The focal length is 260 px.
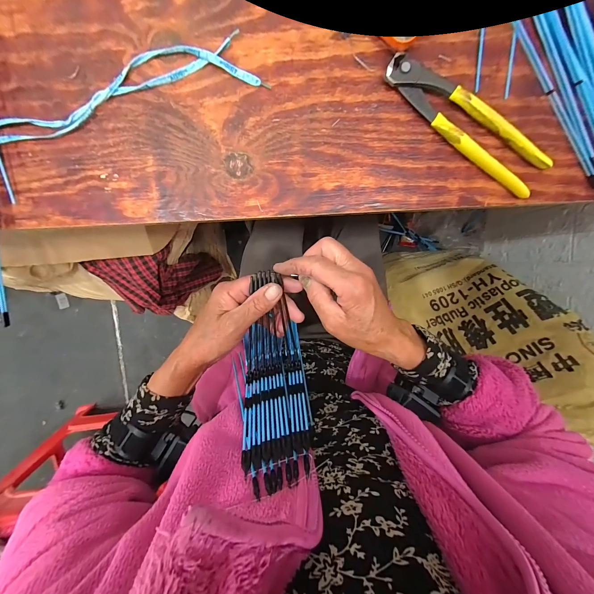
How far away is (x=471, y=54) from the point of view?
0.937ft

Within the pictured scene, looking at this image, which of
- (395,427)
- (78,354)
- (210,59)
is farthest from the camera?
(78,354)

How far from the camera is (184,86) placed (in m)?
0.29

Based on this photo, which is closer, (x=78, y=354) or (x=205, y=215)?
(x=205, y=215)

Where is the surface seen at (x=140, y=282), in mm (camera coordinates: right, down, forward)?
(-365, -33, 616)

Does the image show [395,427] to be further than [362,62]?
No

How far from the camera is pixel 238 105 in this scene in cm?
28.9

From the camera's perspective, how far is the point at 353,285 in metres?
0.25

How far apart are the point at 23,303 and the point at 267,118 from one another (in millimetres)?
1407

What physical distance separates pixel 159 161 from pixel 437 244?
1031 millimetres

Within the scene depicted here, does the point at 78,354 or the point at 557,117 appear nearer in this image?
the point at 557,117

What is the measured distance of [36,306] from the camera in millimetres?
1132

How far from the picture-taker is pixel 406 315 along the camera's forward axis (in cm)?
79.6

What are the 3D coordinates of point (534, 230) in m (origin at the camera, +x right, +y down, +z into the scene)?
(0.708, -0.197, 0.785)

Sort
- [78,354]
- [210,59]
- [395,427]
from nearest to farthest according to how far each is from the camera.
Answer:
[395,427] → [210,59] → [78,354]

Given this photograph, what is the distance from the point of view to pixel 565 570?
0.15 m

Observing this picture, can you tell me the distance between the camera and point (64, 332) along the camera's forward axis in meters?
1.18

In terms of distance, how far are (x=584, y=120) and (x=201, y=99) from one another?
1.391 ft

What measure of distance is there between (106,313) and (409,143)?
1269 mm

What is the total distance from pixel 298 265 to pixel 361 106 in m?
0.20

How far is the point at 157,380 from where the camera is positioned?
28.7 centimetres

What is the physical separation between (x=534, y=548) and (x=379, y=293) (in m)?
0.20

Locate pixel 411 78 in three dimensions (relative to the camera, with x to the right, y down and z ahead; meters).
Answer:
(0.119, -0.227, 0.274)
